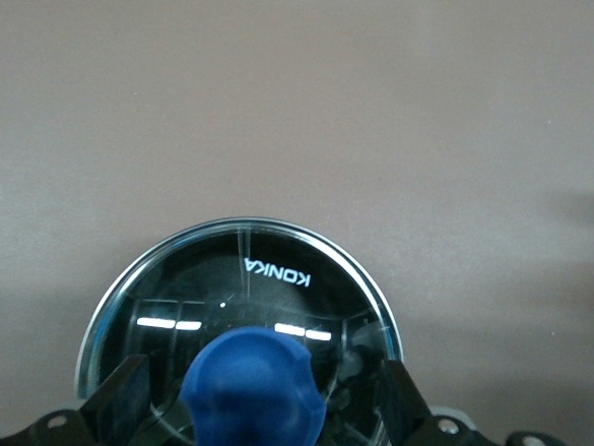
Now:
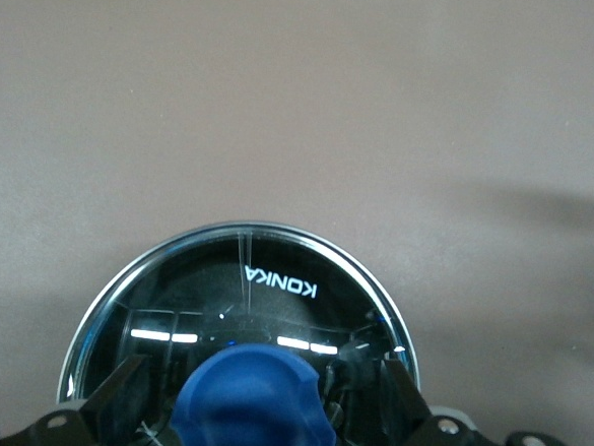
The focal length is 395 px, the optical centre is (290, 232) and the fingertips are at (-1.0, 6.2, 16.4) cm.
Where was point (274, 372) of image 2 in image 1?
[271, 352]
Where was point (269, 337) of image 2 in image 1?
[267, 324]
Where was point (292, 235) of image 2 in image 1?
[288, 229]
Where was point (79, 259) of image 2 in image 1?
[88, 253]
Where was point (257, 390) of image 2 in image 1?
[256, 368]
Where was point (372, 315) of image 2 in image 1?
[362, 304]
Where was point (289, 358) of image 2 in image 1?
[285, 339]
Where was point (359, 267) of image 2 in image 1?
[349, 259]
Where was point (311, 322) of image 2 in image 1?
[306, 310]
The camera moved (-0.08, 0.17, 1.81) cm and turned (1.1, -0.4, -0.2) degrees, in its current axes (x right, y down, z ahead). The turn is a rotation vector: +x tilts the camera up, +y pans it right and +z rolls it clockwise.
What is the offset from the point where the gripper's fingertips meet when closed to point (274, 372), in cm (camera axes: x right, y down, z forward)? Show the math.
Same point in image 1: (271, 352)
Lens distortion: small
Without the rotation = (271, 352) rotated by (-1.1, 0.4, 0.2) degrees = (273, 360)
Shift in y = 360 - 372 = -12 px
Pixels from centre = 360 - 232 = 128 px
Depth = (focal length * move down - pixels from centre * move ahead) / shift = (395 * 0.17 - 128 * 1.81) / (-12) = (67.15 - 231.68) / (-12) = -164.53 / (-12) = 13.7 cm
Right of the camera = (x - centre x) * depth / focal length = (274 - 290) * 13.7 / 395 = -0.6 cm
Down from the camera = (y - centre y) * depth / focal length = (372 - 232) * 13.7 / 395 = 4.9 cm
From the fingertips = (right, down, depth) - fingertips = (-0.6, 4.9, 13.7) - (-1.0, 6.2, 16.4) = (0.4, -1.3, -2.7) cm
If I closed now, would that point be between the fingertips? maybe
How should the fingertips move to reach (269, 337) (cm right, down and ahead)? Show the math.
Same point in image 1: (267, 324)
Lens distortion: small
Without the rotation = (267, 324) rotated by (-1.1, 0.4, 0.2) degrees = (269, 332)
Shift in y = 332 - 337 = -5 px, too small to triangulate
Estimated depth ≈ 21.1 cm
Right of the camera = (x - centre x) * depth / focal length = (269 - 290) * 21.1 / 395 = -1.1 cm
Down from the camera = (y - centre y) * depth / focal length = (337 - 232) * 21.1 / 395 = 5.6 cm
From the fingertips = (right, down, depth) - fingertips = (-1.1, 5.6, 21.1) - (-1.0, 6.2, 16.4) = (-0.1, -0.6, 4.7) cm
If I closed now, would that point be between the fingertips? no
